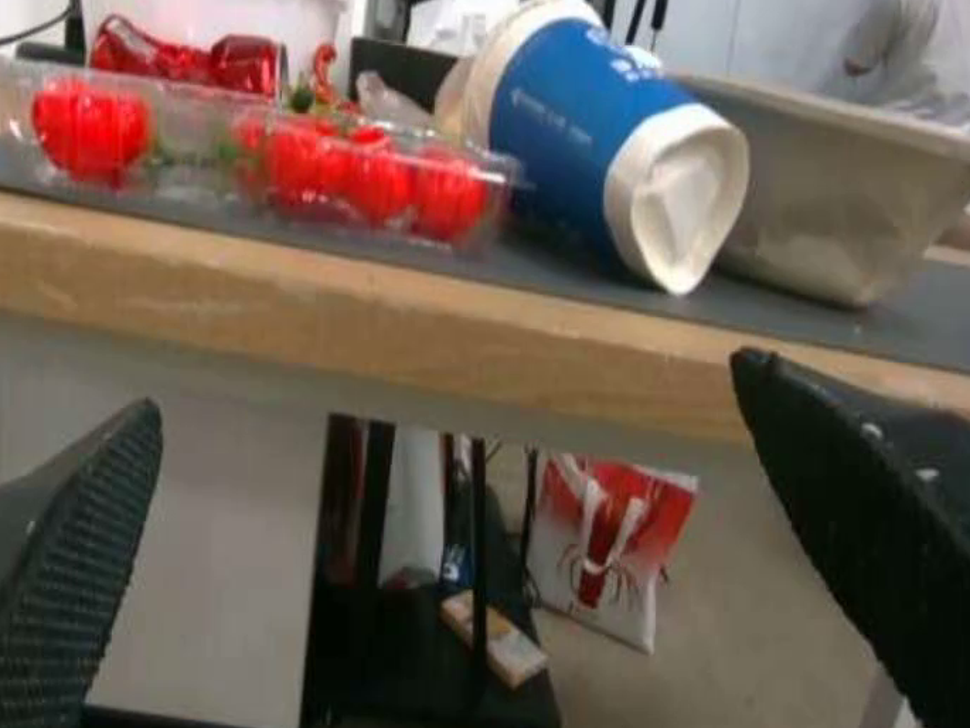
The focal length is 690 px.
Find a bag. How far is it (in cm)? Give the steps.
Position in the image: (608, 524)
Edge pixels: (532, 527), (663, 563)
Apparent span = √((663 − 532)² + (563 − 527)²) = 136 px
Physical span ≈ 25.9 cm
Depth = focal length × physical span ÷ apparent span = 690 × 25.9 ÷ 136 = 131.4 cm
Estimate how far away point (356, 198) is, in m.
0.252
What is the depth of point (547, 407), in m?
0.210
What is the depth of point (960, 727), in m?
0.073
